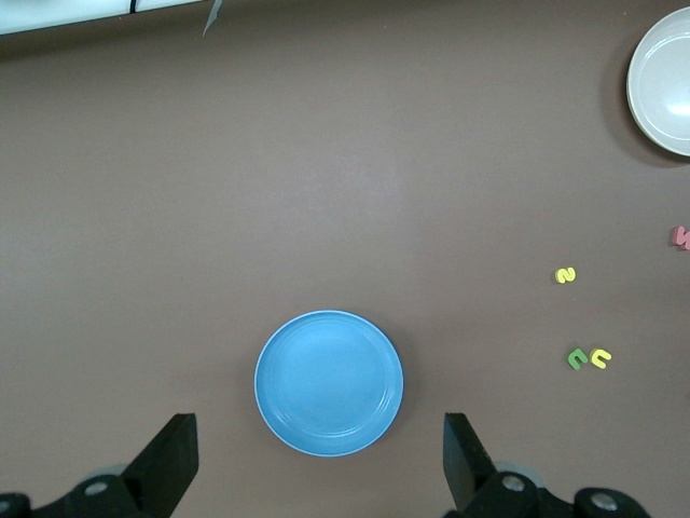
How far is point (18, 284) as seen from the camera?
0.572m

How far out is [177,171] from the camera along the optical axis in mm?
569

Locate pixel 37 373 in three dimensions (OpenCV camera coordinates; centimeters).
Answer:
(-43.3, 15.3, 57.6)

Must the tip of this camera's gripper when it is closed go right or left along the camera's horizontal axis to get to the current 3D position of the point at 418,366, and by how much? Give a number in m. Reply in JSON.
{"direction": "right", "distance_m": 0.108}

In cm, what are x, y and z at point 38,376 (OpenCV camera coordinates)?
(-43.1, 15.6, 57.6)

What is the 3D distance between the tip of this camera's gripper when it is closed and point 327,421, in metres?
0.437

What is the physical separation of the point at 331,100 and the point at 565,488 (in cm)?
63.1

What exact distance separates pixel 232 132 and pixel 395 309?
32.8cm

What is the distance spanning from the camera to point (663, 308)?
1.893 feet

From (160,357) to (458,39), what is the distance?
0.599 metres

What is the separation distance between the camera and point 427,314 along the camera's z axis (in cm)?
57.7

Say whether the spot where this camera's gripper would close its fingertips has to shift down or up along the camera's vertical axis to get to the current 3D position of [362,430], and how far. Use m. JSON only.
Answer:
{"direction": "down", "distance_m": 0.164}

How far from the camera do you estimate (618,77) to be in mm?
567

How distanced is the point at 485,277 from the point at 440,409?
0.635ft

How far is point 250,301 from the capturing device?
0.575 meters

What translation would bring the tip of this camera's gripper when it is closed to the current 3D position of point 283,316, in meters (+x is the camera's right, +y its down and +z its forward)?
(-0.080, 0.011, 0.412)

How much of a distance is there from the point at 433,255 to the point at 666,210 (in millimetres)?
329

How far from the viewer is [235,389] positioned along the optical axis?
1.896 ft

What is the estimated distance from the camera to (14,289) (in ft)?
1.878

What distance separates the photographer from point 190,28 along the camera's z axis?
563mm

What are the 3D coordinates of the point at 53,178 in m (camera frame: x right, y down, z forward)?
(-0.405, -0.117, 0.568)

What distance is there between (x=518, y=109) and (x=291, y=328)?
16.89 inches
